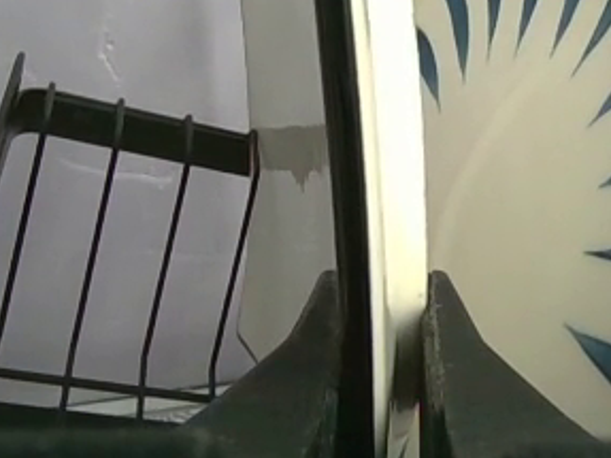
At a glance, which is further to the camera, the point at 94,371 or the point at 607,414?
the point at 94,371

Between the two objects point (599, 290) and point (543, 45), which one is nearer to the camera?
point (599, 290)

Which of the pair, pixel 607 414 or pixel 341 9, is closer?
pixel 341 9

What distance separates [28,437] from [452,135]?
0.20 metres

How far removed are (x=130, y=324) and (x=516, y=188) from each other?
341mm

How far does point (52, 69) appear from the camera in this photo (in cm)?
37.5

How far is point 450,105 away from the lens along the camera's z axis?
22.9 cm

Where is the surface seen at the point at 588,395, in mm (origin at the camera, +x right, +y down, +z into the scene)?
(54, 32, 157)

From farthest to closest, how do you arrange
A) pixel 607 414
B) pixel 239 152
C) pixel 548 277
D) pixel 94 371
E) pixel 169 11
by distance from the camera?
pixel 94 371, pixel 169 11, pixel 239 152, pixel 548 277, pixel 607 414

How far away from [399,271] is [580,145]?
0.243 ft

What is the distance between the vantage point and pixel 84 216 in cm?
43.7

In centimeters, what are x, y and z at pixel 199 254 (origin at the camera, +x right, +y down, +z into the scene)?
(-5.8, 1.4, 47.8)

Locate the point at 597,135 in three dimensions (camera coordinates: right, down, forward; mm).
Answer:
(60, -19, 165)

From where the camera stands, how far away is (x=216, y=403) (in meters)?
0.09

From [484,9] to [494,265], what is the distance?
7.1 centimetres

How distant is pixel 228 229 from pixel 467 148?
10.70 inches

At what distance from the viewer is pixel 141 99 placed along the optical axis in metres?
0.40

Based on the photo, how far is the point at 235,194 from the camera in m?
0.46

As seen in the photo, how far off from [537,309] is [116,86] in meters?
0.27

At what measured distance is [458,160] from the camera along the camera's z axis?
0.726 feet

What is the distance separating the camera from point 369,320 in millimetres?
105

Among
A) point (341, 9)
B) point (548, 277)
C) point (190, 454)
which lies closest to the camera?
point (190, 454)

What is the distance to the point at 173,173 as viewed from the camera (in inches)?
17.30
